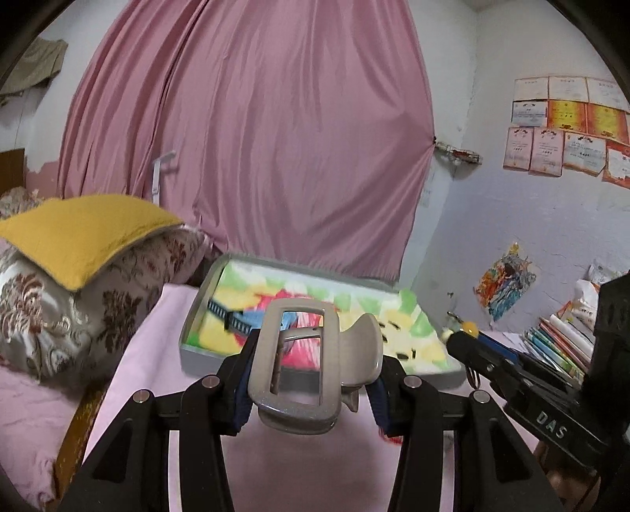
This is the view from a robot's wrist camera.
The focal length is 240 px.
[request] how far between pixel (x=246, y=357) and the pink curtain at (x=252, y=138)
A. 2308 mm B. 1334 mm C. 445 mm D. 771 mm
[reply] B.
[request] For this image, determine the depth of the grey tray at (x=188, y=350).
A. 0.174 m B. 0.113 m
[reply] A.
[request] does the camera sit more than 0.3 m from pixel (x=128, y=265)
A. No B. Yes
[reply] B.
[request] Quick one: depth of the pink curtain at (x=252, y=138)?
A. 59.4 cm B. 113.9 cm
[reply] B.
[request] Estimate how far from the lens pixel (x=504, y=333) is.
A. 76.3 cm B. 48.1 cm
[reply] B.
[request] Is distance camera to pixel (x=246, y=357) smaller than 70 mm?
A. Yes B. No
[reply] B.
